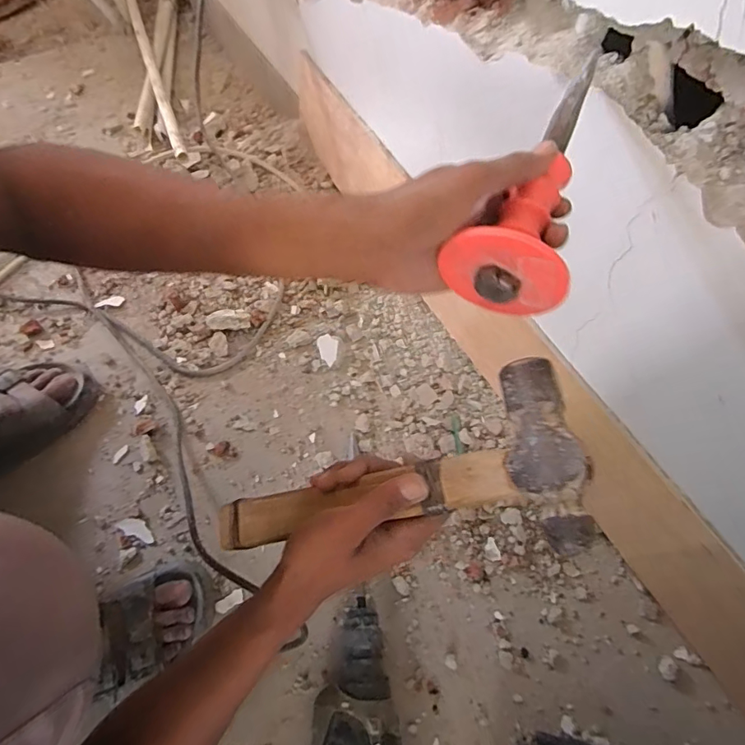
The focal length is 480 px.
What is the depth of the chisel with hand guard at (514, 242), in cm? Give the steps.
Edge pixels: (600, 54), (438, 263)
Physical size ≈ 17.2 cm
Apparent size = √((600 - 438)² + (263 - 54)²) = 264 px
Depth = focal length × physical size / apparent size = 480 × 17.2 / 264 = 31.3 cm
